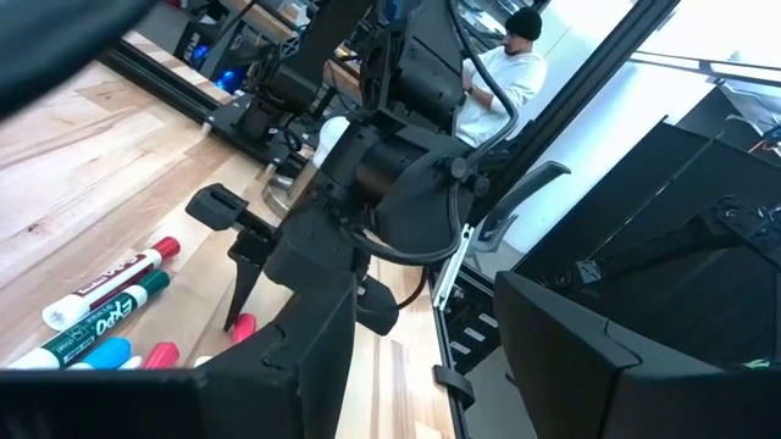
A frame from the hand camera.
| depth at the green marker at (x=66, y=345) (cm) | 23.4 |
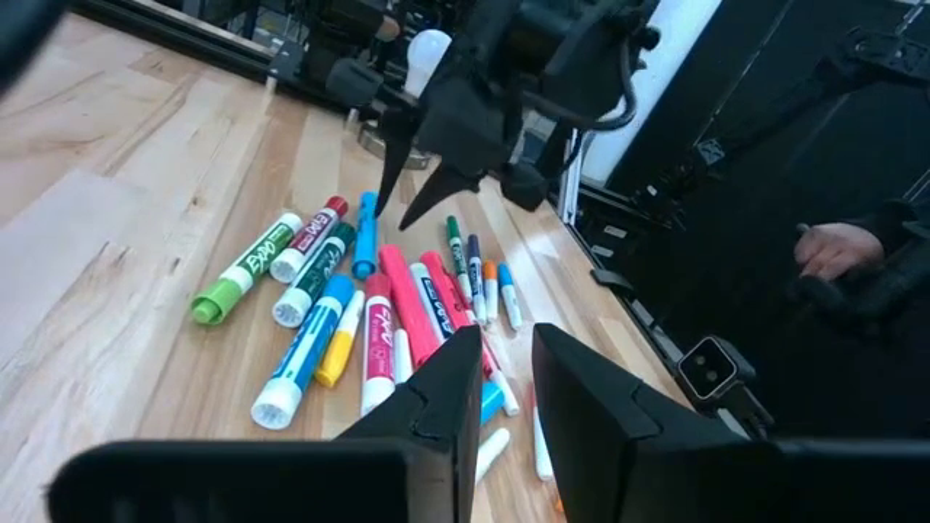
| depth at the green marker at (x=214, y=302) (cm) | 25.1 |
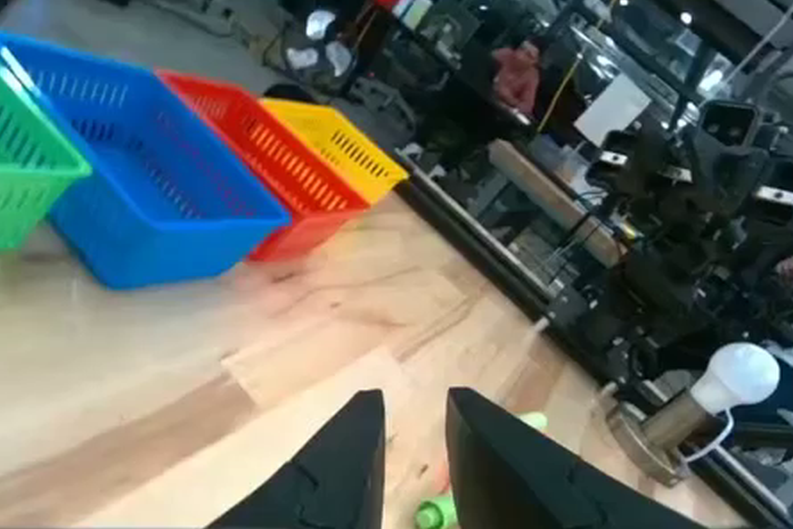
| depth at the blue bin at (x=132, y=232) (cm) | 26.9 |
